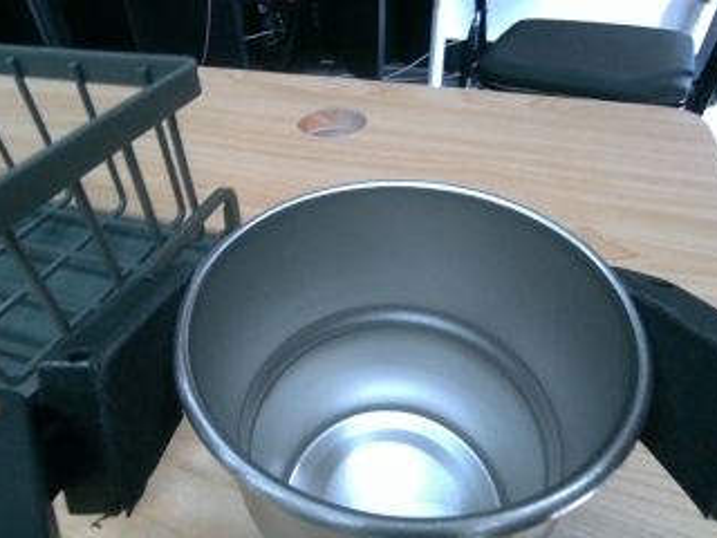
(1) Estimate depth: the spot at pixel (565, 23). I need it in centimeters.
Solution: 107.3
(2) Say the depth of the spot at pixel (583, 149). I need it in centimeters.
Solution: 31.2
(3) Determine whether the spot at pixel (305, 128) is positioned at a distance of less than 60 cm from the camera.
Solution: Yes.
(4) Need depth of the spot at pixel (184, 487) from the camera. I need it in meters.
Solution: 0.149
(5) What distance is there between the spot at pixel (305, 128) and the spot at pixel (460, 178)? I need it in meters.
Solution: 0.122
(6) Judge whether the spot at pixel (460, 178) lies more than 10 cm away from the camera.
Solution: Yes.
